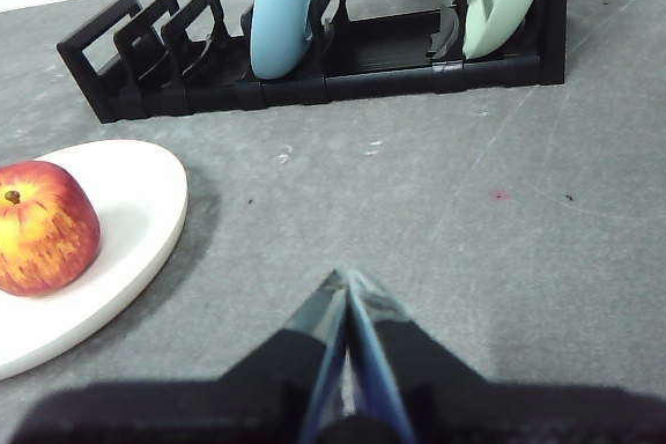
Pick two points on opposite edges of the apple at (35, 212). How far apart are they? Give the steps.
Physical size ≈ 7.6 cm
Opposite edges: (35, 161), (35, 294)
Size in pixels = 294 − 161 = 133 px
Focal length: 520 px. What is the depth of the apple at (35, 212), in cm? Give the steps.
Depth = focal length × physical size / size in pixels = 520 × 7.6 / 133 = 29.7 cm
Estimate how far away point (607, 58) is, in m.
0.382
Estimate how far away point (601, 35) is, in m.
0.408
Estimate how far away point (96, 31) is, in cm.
46.8
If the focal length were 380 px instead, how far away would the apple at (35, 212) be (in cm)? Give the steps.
Depth = focal length × physical size / size in pixels = 380 × 7.6 / 133 = 21.7 cm
